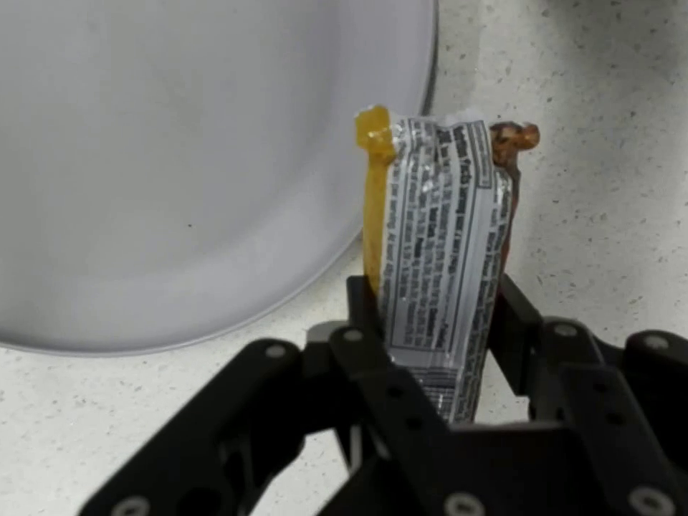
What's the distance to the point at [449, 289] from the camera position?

14 cm

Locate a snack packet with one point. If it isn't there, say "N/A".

[436, 237]

